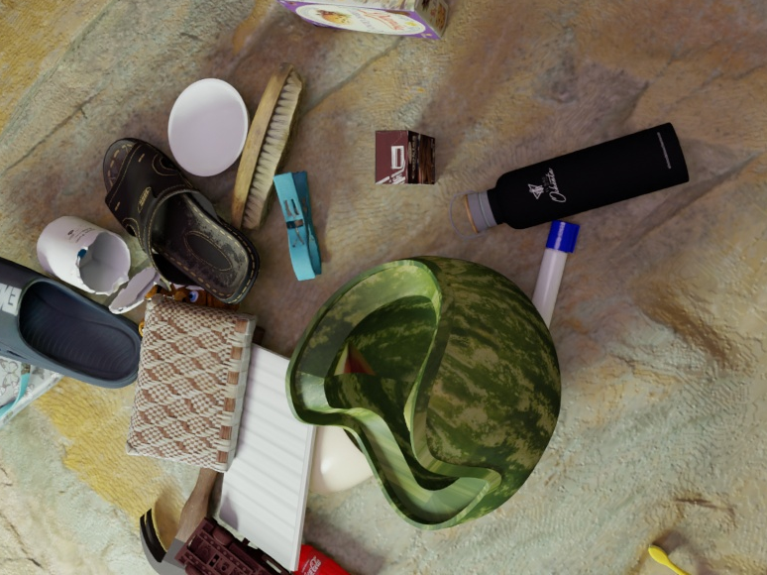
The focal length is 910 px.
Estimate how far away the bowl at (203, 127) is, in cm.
104.2
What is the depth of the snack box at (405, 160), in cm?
92.4
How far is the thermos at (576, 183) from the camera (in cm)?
91.5
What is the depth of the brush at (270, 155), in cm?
101.6
